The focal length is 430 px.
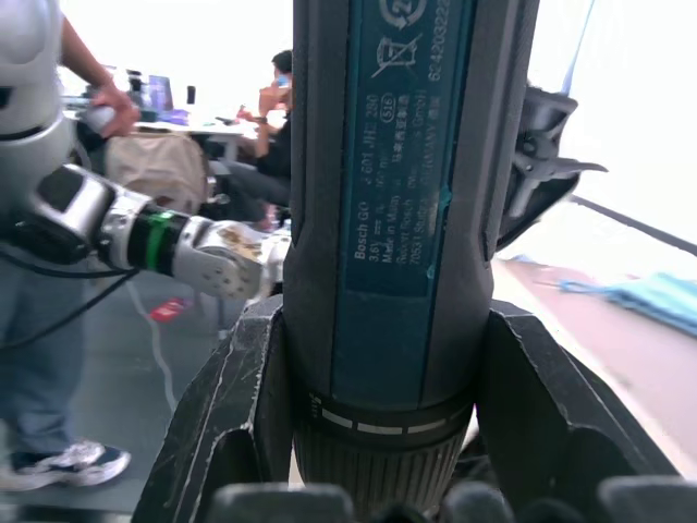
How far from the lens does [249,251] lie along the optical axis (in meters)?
0.345

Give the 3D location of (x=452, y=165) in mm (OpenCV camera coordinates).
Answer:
(14, -13, 61)

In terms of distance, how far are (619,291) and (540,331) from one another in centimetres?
72.0

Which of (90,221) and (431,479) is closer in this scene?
(431,479)

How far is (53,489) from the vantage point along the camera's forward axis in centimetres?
95.9

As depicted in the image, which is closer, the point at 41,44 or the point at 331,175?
the point at 331,175

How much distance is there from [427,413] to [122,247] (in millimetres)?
328

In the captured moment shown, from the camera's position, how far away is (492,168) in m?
0.063

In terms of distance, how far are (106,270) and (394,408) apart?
0.352 meters

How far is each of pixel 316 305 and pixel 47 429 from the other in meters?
1.149

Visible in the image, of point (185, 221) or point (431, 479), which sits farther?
point (185, 221)

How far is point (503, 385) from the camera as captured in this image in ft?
0.237

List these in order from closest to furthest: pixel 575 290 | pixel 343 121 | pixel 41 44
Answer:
1. pixel 343 121
2. pixel 41 44
3. pixel 575 290

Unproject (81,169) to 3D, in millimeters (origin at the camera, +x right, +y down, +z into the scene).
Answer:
(-208, -68, 328)

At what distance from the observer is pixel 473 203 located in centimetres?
6.3

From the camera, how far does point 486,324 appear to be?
2.99 inches

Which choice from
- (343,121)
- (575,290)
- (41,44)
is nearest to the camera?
(343,121)

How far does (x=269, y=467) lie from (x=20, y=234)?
1.083 feet

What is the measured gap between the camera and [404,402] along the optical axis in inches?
2.92

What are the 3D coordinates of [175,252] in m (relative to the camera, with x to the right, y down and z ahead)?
(-0.140, -0.005, 0.341)

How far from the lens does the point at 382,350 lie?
0.070 m

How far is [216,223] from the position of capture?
1.169 feet

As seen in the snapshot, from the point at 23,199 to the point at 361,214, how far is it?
1.073 feet
